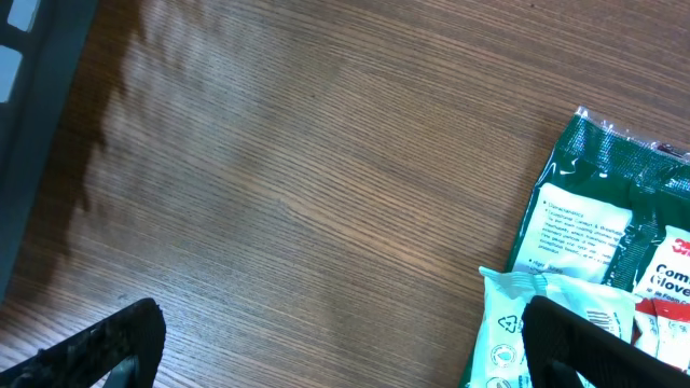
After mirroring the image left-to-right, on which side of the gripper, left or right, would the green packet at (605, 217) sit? Left.
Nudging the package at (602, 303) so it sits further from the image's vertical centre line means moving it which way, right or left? Right.
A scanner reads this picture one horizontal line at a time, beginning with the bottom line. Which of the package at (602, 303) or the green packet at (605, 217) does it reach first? The package.
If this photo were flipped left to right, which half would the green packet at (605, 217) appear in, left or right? Left.
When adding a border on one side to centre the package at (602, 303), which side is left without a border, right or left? Left.
